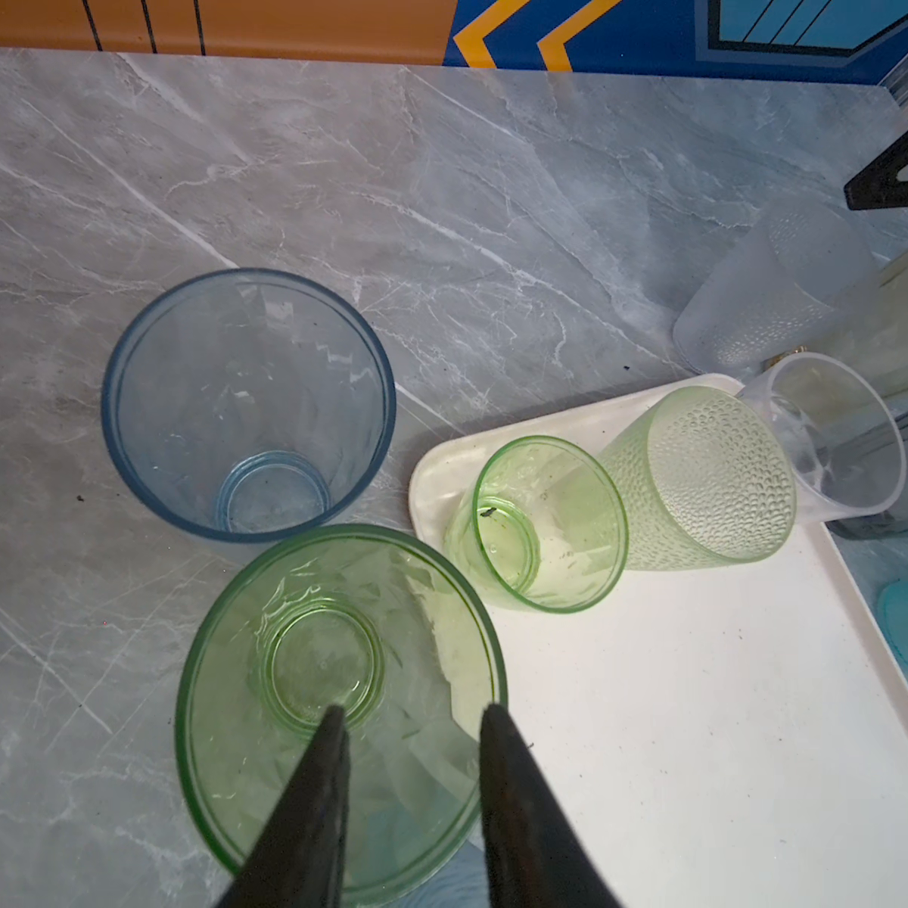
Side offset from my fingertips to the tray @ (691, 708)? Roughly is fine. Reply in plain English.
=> Around 0.16 metres right.
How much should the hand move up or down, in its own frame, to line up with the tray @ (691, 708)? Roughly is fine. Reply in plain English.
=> The gripper should go 0.17 metres down.
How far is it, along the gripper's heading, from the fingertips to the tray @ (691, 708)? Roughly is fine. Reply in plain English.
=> Looks like 0.13 metres.
